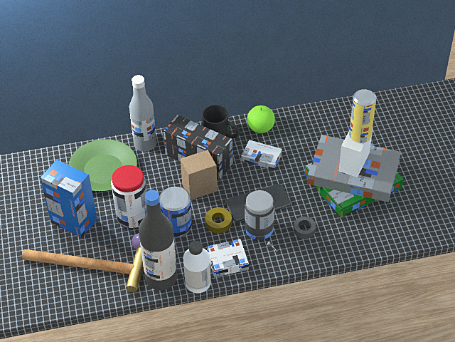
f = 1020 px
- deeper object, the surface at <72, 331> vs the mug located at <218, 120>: The surface at <72, 331>
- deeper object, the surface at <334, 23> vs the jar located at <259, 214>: The surface at <334, 23>
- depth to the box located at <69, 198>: 2.4 m
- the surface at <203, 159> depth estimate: 2.5 m
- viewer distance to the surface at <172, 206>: 2.4 m
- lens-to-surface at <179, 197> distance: 2.4 m
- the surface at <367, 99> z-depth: 2.3 m
